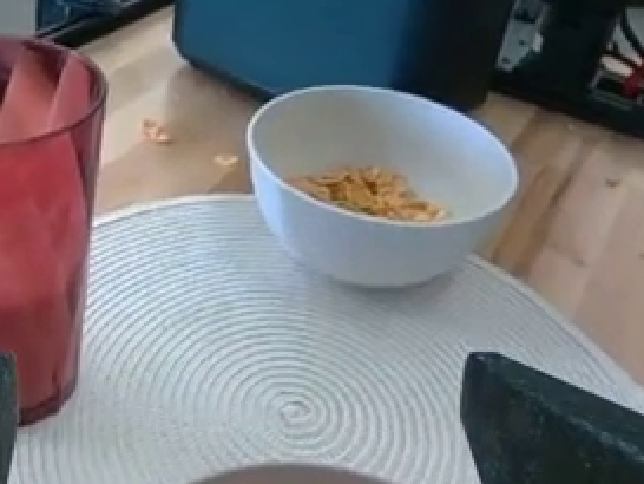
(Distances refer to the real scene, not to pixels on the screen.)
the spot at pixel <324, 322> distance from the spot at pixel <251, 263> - 60 millimetres.
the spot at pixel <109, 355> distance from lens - 373 millimetres.
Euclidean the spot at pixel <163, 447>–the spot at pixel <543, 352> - 213 millimetres.
